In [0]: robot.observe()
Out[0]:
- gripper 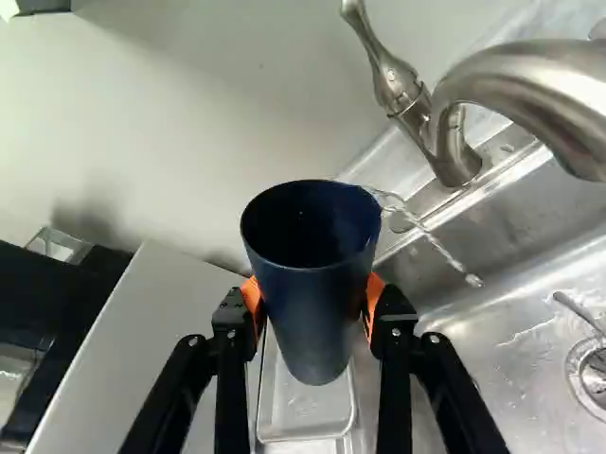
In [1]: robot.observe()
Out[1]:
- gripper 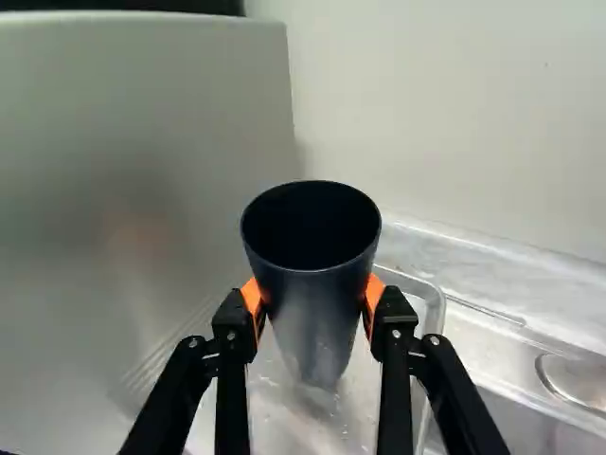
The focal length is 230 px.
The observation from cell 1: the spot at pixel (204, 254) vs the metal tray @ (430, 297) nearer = the spot at pixel (204, 254)
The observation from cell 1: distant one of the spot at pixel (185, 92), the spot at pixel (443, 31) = the spot at pixel (443, 31)
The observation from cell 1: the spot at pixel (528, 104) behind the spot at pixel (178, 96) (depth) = 0.062 m
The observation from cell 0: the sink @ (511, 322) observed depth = 0.377 m
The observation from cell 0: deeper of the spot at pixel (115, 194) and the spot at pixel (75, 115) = the spot at pixel (115, 194)
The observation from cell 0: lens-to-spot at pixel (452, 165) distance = 0.290 m
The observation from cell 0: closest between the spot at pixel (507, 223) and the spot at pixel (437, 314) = the spot at pixel (507, 223)
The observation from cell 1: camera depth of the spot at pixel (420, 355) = 0.116 m
